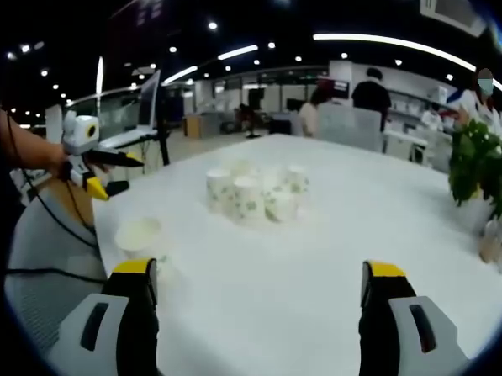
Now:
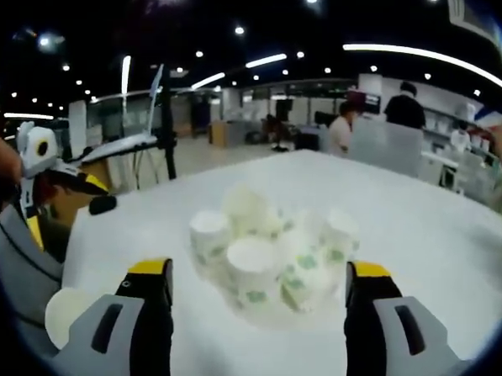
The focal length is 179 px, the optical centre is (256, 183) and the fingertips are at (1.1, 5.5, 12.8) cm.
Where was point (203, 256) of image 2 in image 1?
[216, 194]
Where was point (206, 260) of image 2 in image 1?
[218, 196]
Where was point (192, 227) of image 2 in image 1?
[208, 176]
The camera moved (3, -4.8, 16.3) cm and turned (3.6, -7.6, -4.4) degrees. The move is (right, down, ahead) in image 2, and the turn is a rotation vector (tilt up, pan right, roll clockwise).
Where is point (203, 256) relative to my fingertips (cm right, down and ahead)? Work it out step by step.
In image 1: (216, 194)
Lens distortion: too large to triangulate
Estimated depth ~ 19.9 cm
Right of the camera ~ -6.5 cm
Down from the camera ~ 9.0 cm
From the fingertips = (right, down, depth) - fingertips = (-6.5, 9.0, 19.9) - (1.1, 5.5, 12.8) = (-7.6, 3.5, 7.1) cm
Is that point where the fingertips would close? no
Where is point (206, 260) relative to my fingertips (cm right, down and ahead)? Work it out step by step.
In image 1: (218, 196)
Lens distortion: too large to triangulate
Estimated depth ~ 20.0 cm
Right of the camera ~ -6.2 cm
Down from the camera ~ 9.5 cm
From the fingertips = (right, down, depth) - fingertips = (-6.2, 9.5, 20.0) - (1.1, 5.5, 12.8) = (-7.3, 4.0, 7.2) cm
Is that point where the fingertips would close? no
